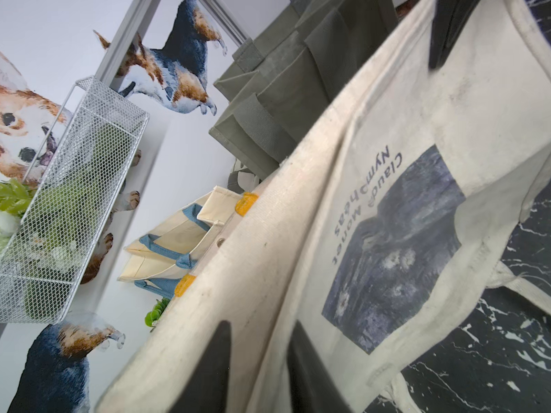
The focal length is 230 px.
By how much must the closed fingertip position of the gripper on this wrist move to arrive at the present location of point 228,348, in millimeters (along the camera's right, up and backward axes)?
(-9, 6, 22)

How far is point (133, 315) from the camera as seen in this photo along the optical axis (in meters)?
0.548

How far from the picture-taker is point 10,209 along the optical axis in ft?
0.992

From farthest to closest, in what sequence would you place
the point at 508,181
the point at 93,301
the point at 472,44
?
the point at 93,301 > the point at 508,181 > the point at 472,44

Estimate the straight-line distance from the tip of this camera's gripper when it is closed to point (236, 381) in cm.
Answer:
2.2

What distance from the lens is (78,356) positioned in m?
0.469

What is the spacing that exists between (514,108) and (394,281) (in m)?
0.153

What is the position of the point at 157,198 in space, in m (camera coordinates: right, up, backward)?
(-0.311, 0.020, -0.586)

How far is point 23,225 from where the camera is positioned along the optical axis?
316mm

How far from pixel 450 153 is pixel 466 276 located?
0.148m

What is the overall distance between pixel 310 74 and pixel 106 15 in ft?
1.779

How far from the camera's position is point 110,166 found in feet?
1.335

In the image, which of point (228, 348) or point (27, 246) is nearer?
point (228, 348)

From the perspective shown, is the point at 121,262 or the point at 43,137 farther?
the point at 121,262

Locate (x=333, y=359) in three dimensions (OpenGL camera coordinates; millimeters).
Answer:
(38, -96, -160)

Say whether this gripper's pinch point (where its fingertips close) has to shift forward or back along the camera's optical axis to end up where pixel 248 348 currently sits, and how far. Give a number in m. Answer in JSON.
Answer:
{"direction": "back", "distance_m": 0.017}

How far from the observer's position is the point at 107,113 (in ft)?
1.306

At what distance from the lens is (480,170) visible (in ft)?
0.669

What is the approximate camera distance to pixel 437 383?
0.320 metres

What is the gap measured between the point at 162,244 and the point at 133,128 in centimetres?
23.1

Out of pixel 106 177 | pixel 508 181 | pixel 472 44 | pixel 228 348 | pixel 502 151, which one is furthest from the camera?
pixel 106 177

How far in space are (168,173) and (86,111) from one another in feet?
0.815

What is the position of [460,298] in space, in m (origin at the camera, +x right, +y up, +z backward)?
(0.207, -0.097, -0.277)

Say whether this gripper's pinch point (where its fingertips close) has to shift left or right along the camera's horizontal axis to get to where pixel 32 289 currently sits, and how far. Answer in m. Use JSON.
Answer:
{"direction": "left", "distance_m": 0.365}

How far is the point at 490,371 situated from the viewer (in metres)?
0.298

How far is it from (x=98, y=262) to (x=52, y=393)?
24.5 centimetres

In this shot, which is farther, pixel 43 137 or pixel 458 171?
pixel 43 137
